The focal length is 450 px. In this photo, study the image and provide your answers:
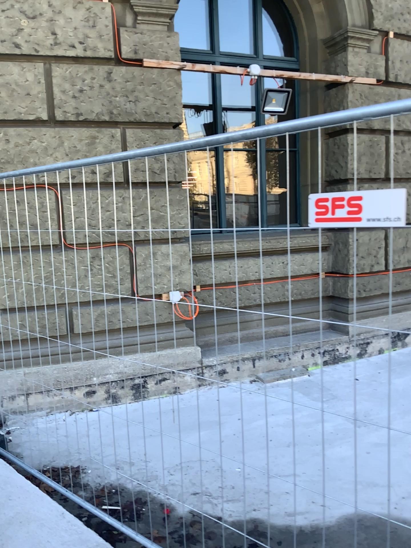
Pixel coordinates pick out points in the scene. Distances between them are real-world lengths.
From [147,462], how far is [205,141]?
2.38m

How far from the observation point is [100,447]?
330 centimetres

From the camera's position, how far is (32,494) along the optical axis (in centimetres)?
243

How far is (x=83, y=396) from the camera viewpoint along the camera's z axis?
393cm

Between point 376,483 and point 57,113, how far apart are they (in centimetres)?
357

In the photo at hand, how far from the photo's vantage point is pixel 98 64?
12.4 ft

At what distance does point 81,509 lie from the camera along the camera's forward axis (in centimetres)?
256

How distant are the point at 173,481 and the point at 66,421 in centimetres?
109

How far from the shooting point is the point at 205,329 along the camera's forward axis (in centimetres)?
459

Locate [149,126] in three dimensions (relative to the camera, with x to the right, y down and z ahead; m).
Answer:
(-0.48, -1.23, 3.94)

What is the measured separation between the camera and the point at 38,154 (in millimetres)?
3717

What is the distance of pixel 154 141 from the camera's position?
3.96 m

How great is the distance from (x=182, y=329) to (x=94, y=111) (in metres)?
2.08

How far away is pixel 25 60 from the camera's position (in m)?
3.63

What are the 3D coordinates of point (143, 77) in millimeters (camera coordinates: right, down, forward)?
(-522, -1630, 3863)

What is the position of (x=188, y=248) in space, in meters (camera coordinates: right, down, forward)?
(-0.09, -0.11, 2.58)

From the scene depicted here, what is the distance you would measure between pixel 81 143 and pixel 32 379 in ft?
6.64
